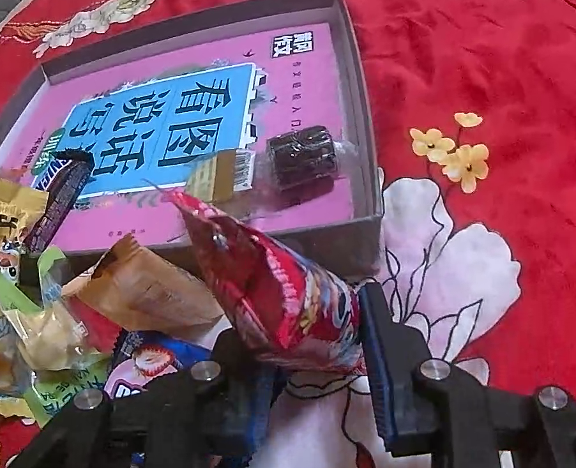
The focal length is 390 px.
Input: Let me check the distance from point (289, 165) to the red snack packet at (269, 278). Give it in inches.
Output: 4.0
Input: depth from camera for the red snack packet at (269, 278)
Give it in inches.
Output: 3.0
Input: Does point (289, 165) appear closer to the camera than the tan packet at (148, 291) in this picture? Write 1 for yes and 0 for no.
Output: 0
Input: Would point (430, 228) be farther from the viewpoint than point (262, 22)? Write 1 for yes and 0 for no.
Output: 0
